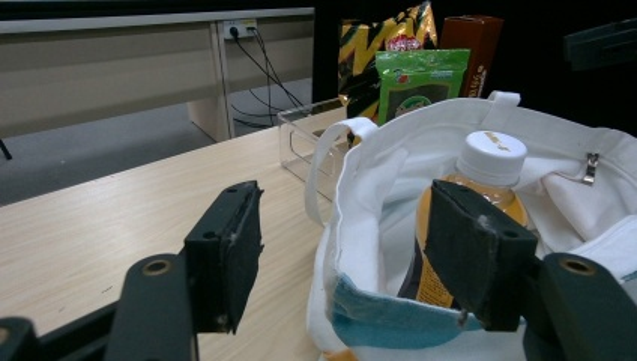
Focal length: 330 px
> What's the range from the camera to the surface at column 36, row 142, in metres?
The depth is 1.851 m.
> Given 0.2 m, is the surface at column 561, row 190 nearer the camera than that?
nope
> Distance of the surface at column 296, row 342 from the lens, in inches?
About 9.8 in from the camera.
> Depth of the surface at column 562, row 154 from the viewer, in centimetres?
The surface at column 562, row 154 sits about 33.4 cm away.
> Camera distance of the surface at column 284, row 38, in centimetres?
The camera is 171.1 cm from the surface at column 284, row 38.
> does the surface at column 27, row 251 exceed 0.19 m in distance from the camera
yep
